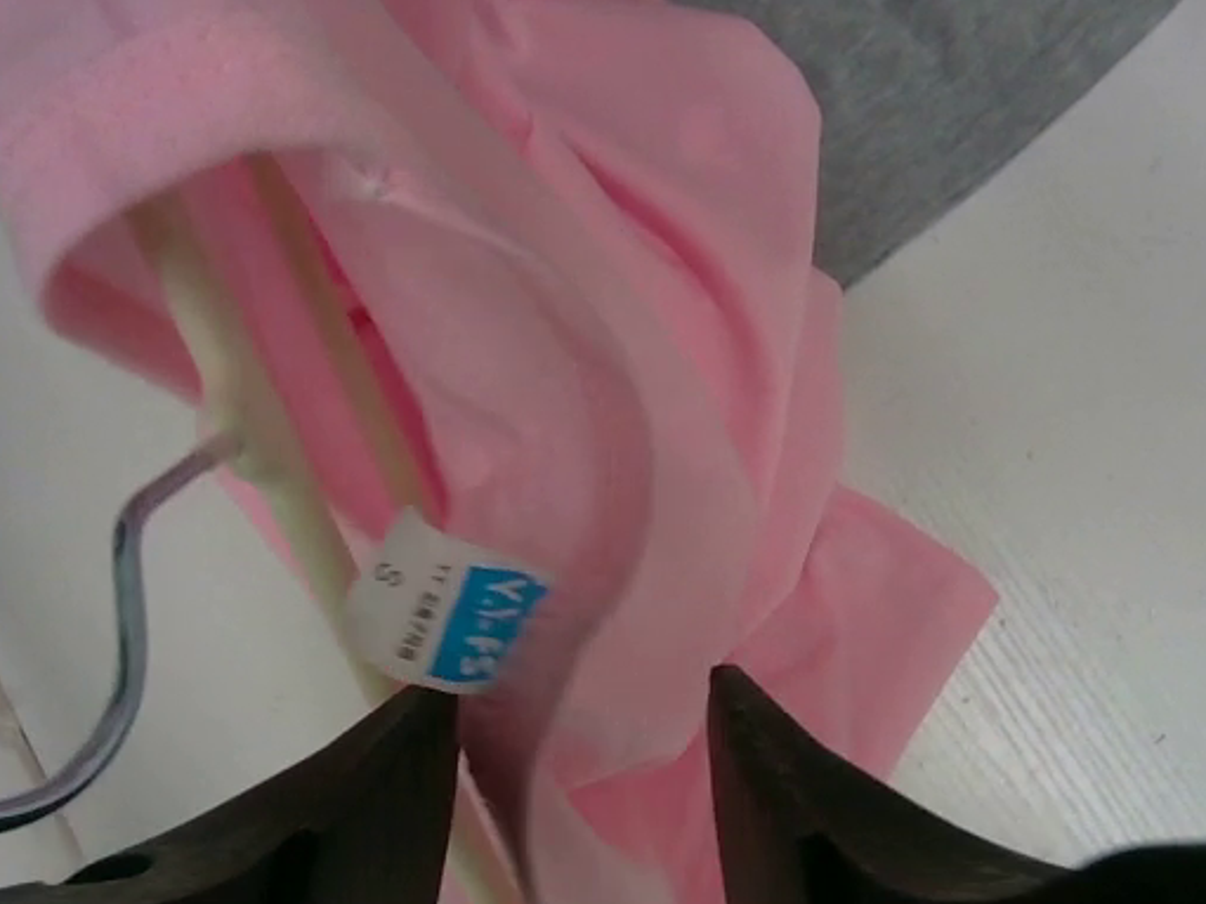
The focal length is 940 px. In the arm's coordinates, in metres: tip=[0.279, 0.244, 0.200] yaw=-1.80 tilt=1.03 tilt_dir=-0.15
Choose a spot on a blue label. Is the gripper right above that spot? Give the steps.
Blue label: at (499, 598)
Spot straight below the gripper: (583, 688)
Gap right in the picture ≈ -0.010 m
Gap up in the picture ≈ 0.013 m
Picture right, in the arm's axes = (cos(yaw), sin(yaw)) = (cos(-1.80), sin(-1.80)) = (-0.227, -0.974)
Picture up, in the arm's axes = (-sin(yaw), cos(yaw)) = (0.974, -0.227)
Move = gap right × picture right + gap up × picture up = -0.010 × (-0.227, -0.974) + 0.013 × (0.974, -0.227) = (0.015, 0.007) m
Goal = tip + move = (0.279, 0.244) + (0.015, 0.007) = (0.294, 0.251) m
Length of the move = √(0.015² + 0.007²) = 0.017 m
Lined up (within 0.02 m)? 0.017 < 0.02, so yes
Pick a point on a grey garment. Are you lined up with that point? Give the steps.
Grey garment: at (933, 88)
Spot straight below the gripper: (583, 688)
Gap right in the picture ≈ 0.097 m
Gap up in the picture ≈ 0.212 m
Picture right, in the arm's axes = (cos(yaw), sin(yaw)) = (cos(-1.80), sin(-1.80)) = (-0.227, -0.974)
Picture up, in the arm's axes = (-sin(yaw), cos(yaw)) = (0.974, -0.227)
Move = gap right × picture right + gap up × picture up = 0.097 × (-0.227, -0.974) + 0.212 × (0.974, -0.227) = (0.184, -0.143) m
Goal = tip + move = (0.279, 0.244) + (0.184, -0.143) = (0.463, 0.101) m
Length of the move = √(0.184² + (-0.143)²) = 0.233 m
Lined up (within 0.02 m)? 0.233 ≥ 0.02, so no
